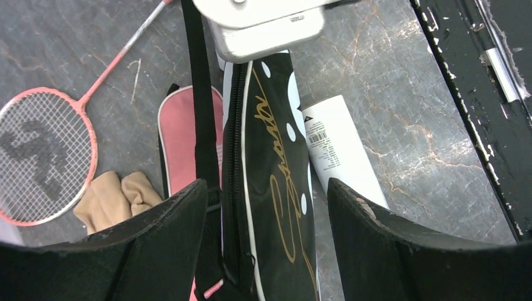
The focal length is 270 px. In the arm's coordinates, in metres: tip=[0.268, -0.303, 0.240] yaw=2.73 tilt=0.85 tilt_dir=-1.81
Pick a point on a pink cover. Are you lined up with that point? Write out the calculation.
Pink cover: at (176, 110)
Going straight down, the gripper lands at: (281, 172)
Error right in the image ≈ -0.162 m
Error up in the image ≈ 0.064 m
Image right, in the arm's axes = (cos(yaw), sin(yaw)) = (cos(2.73), sin(2.73)) = (-0.916, 0.400)
Image up, in the arm's axes = (-sin(yaw), cos(yaw)) = (-0.400, -0.916)
Move = error right * image right + error up * image up = -0.162 * (-0.916, 0.400) + 0.064 * (-0.400, -0.916) = (0.123, -0.123) m
Target = tip + move = (0.268, -0.303) + (0.123, -0.123) = (0.391, -0.426) m
Distance to move = sqrt(0.123^2 + (-0.123)^2) = 0.174 m
Lined up (within 0.02 m)? 0.174 >= 0.02, so no
